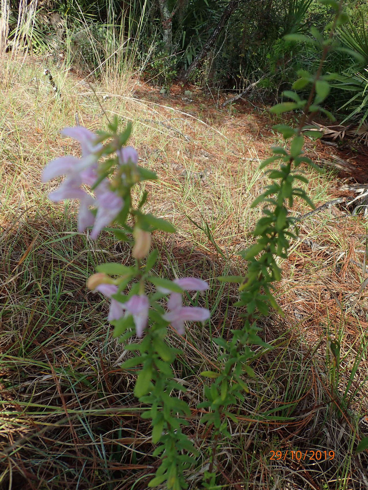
Question: Is the flower bud seen at (140, 243) less than 0.1 m out from the lens? Return a boolean.
Answer: False

Question: Less than 0.08 m from the camera: is that where the pink flower petal seen at (106, 211) is? Return a boolean.
Answer: False

Question: closer one? pixel (107, 205) / pixel (271, 234)
Answer: Pixel (107, 205).

Question: Would the green leaf seen at (113, 269) be more than 0.1 m from the camera in this shot? Return a boolean.
Answer: True

Question: The green leaf seen at (113, 269) and the flower bud seen at (140, 243): distance? No need to be exact.
Answer: 0.03 m.

Question: Along the viewing direction, how far away is pixel (266, 226)? No need to be exact.
Answer: 0.24 m.

Question: Are the camera and pixel (182, 314) less than 0.3 m apart? Return a boolean.
Answer: True

Question: How far is the pink flower petal seen at (106, 211) to pixel (271, 234)? No need to be exact.
Answer: 0.11 m.

